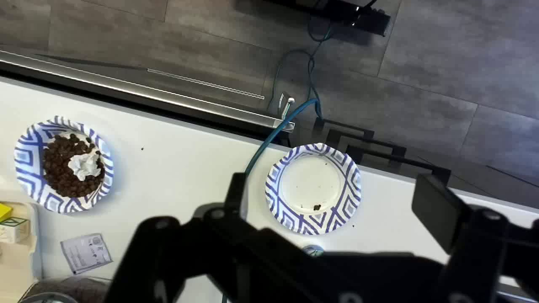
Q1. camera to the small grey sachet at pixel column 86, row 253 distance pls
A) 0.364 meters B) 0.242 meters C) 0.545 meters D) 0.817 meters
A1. C

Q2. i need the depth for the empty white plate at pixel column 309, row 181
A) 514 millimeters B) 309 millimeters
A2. A

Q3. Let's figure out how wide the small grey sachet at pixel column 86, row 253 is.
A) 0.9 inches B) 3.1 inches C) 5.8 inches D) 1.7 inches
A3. B

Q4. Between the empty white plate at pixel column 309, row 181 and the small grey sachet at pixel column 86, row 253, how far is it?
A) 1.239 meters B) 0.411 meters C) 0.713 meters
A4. B

